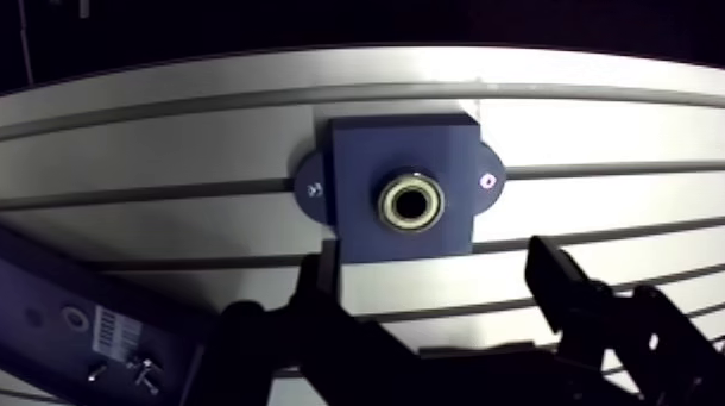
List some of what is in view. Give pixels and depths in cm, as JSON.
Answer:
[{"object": "bearing", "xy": [411, 203], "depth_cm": 23.2}, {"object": "table", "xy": [640, 129], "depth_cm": 25.4}, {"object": "housing", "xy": [354, 164], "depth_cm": 22.5}]

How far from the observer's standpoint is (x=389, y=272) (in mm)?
285

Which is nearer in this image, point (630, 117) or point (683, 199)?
point (630, 117)

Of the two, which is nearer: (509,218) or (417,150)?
(417,150)

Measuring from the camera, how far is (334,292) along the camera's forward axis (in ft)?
0.440

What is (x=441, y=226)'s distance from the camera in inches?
9.58

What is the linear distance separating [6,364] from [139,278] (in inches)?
6.52

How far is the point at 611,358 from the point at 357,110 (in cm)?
31.3

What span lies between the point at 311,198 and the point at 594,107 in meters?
0.177

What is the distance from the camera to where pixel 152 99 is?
0.739 feet

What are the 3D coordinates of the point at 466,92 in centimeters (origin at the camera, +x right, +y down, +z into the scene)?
(5.7, -6.1, 24.2)

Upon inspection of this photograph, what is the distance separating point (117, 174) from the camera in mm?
242

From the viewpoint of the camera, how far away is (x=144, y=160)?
240 mm

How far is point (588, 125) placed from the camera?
25.1cm

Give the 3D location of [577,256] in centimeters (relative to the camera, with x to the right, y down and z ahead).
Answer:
(14.9, 3.7, 29.1)

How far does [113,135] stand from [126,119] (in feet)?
0.040

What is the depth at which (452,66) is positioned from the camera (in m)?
0.232
